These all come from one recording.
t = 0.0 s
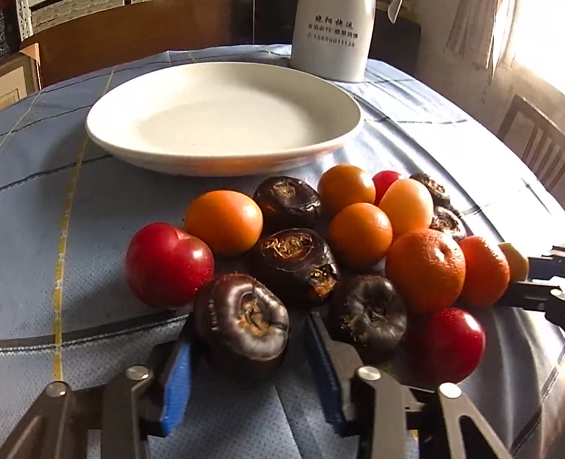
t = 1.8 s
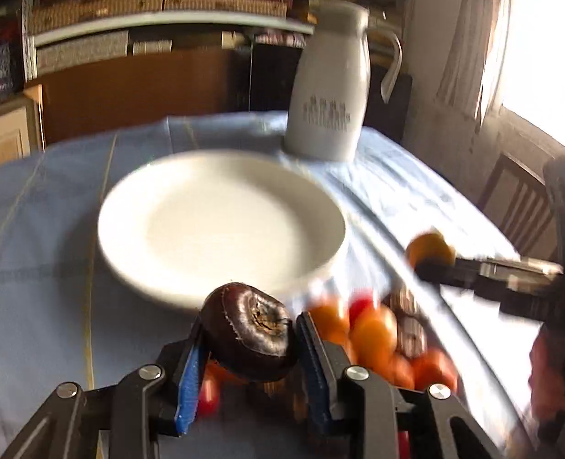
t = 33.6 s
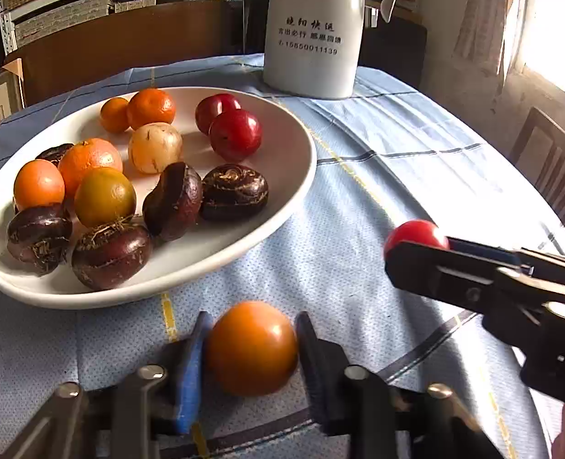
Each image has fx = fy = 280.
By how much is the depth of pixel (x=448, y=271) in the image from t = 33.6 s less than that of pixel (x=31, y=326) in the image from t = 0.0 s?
21 millimetres
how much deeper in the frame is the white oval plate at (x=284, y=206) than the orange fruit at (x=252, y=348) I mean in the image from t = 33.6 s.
roughly 40 millimetres
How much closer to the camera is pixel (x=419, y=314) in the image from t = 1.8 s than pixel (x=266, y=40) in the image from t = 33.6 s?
101 millimetres
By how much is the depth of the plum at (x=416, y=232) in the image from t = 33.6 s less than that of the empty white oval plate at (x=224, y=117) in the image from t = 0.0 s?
155 millimetres
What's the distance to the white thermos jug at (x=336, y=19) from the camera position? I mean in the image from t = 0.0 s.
roughly 354 millimetres
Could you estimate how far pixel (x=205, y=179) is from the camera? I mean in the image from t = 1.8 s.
roughly 361 millimetres
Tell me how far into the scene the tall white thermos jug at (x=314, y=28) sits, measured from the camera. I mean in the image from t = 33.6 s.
roughly 291 millimetres
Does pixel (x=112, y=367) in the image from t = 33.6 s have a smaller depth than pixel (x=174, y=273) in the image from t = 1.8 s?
yes
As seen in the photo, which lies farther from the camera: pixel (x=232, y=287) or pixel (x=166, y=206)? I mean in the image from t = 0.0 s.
pixel (x=166, y=206)
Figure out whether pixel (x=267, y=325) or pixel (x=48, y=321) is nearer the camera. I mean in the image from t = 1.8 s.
pixel (x=267, y=325)
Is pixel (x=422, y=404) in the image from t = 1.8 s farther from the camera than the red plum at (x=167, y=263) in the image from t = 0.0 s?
no
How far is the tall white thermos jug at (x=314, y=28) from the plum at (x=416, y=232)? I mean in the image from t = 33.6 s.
roughly 316 millimetres
